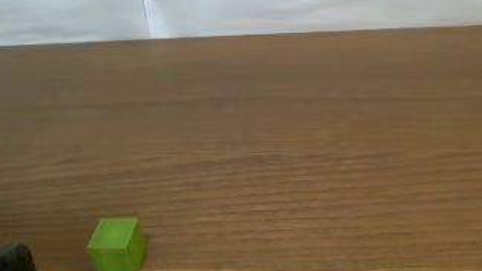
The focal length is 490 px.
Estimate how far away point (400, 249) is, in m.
0.32
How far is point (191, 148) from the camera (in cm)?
43.5
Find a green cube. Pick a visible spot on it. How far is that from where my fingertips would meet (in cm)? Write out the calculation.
Where the fingertips would meet: pixel (276, 267), depth ≈ 9.8 cm
Green cube: pixel (115, 244), depth ≈ 30.8 cm
Ahead = object depth - fingertip depth = 30.8 - 9.8 = 21.0 cm
Right of the fingertips ≈ -10.1 cm
Down from the fingertips ≈ 4.8 cm
Total distance = sqrt(ahead^2 + right^2 + down^2) = sqrt(21.0^2 + (-10.1)^2 + 4.8^2) = 23.8 cm
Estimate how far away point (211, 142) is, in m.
0.44
